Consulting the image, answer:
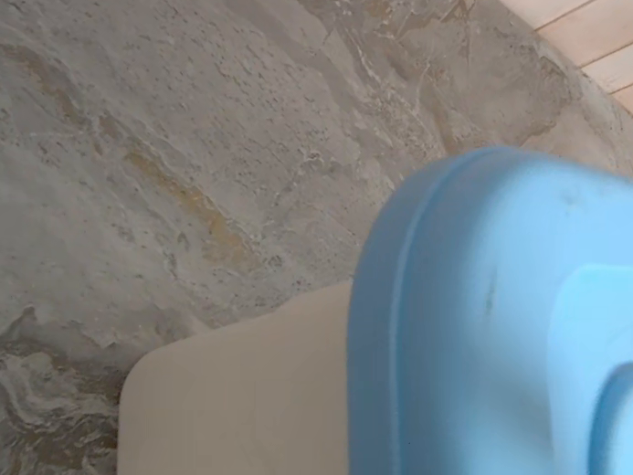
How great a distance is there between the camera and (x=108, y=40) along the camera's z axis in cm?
26.0

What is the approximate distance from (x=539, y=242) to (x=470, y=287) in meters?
0.020

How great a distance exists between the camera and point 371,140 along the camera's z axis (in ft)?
1.154

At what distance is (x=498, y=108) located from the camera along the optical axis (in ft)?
1.459

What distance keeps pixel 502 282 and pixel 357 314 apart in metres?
0.024

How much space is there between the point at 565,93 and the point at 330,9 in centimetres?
27.6

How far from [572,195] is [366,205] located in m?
0.229

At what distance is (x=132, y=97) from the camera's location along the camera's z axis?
0.861ft

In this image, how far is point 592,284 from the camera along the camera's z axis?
0.114 meters

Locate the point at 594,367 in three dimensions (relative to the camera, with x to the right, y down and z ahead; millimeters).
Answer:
(54, 24, 113)

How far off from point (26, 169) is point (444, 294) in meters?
0.190

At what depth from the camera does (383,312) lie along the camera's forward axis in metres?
0.092

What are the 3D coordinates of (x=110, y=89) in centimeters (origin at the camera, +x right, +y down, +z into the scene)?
(-8.1, -5.5, 25.8)

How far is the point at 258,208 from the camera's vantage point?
0.293m

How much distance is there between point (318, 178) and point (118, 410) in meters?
0.141

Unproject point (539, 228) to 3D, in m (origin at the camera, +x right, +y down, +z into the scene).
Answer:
(0.039, -0.001, 0.104)

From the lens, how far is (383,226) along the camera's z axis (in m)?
0.101

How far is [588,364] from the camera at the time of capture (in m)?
0.112
